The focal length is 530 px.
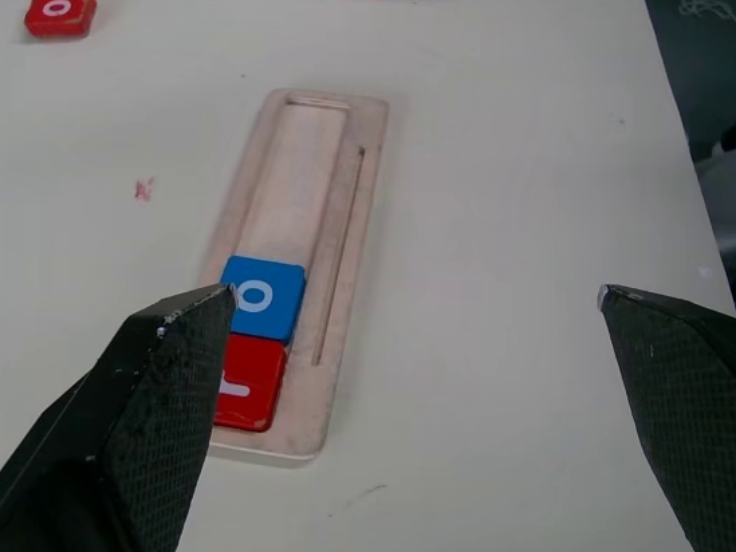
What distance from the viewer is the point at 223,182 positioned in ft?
0.74

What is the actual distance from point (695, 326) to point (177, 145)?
21.8cm

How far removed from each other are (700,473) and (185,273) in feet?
0.58

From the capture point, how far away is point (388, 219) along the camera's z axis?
22.1 centimetres

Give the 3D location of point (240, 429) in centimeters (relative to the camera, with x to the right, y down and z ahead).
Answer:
(-4.2, 5.0, 17.5)

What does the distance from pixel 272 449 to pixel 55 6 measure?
255mm

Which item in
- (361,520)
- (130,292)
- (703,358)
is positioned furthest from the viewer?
(130,292)

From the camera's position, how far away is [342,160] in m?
0.23

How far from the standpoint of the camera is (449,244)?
0.707 feet

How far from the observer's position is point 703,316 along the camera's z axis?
7.7 centimetres

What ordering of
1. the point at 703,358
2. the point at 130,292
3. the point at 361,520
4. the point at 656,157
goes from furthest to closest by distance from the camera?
the point at 656,157 → the point at 130,292 → the point at 361,520 → the point at 703,358

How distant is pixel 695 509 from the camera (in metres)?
0.07

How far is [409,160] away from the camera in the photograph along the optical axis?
236 millimetres

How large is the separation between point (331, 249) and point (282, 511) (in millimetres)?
95

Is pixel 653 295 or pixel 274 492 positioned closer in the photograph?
pixel 653 295

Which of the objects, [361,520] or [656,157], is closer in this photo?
[361,520]

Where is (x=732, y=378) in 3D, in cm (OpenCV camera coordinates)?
(4.6, 1.3, 6.6)

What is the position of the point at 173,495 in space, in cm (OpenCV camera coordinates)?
(-2.6, 3.0, 7.2)

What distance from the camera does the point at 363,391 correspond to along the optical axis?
0.19m

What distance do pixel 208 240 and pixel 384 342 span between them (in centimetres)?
8.1

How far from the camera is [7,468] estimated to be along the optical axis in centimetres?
5.7

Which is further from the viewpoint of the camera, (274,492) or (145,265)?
(145,265)

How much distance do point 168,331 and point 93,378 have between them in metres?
0.01
